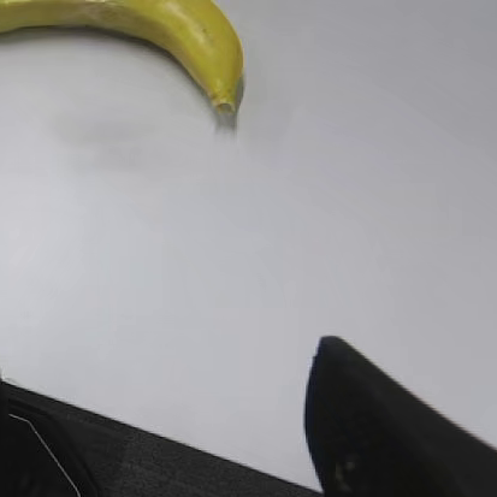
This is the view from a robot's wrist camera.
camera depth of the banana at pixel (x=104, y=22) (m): 0.339
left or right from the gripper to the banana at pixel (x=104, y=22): left
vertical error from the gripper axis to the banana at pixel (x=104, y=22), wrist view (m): up by 0.060
